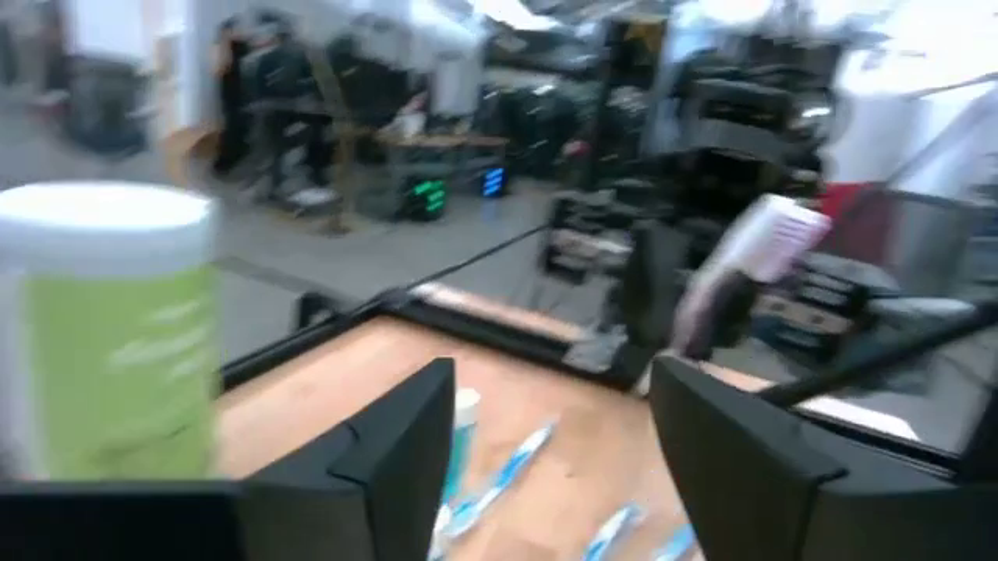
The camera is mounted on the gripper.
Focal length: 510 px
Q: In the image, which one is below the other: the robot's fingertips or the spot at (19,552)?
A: The spot at (19,552) appears below the robot's fingertips in the image.
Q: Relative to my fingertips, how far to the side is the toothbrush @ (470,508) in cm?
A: 3.7 cm left to line up with the toothbrush @ (470,508).
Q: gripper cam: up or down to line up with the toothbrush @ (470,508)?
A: Needs to go down.
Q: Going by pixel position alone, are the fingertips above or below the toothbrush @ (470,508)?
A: In the photo, the fingertips are above the toothbrush @ (470,508).
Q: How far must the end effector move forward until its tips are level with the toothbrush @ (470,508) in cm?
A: That'd be 22.1 cm.
